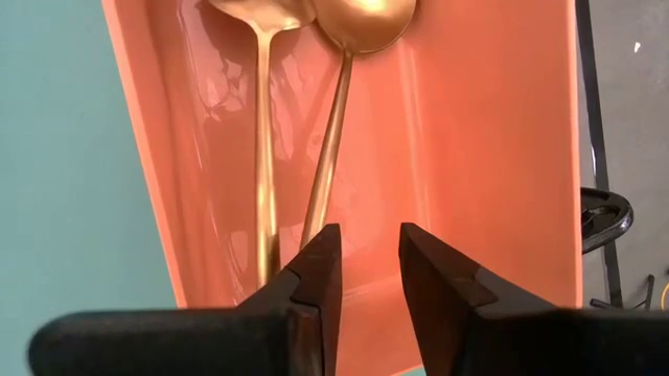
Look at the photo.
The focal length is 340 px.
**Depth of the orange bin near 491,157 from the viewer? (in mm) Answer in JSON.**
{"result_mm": 146}

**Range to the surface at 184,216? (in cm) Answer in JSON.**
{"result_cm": 13.4}

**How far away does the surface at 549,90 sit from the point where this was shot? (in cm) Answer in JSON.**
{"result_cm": 11.7}

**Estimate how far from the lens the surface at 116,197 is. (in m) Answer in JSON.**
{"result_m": 0.146}

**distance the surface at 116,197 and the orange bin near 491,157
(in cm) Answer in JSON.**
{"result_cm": 16.3}

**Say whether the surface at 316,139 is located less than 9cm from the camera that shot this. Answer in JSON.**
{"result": false}

